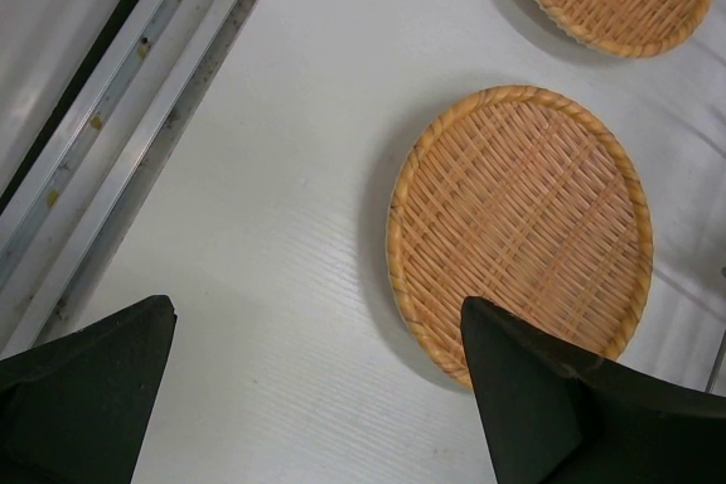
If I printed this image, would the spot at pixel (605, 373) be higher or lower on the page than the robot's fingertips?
lower
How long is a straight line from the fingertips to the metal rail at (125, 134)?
173 mm
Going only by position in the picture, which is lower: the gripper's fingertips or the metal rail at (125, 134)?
the gripper's fingertips
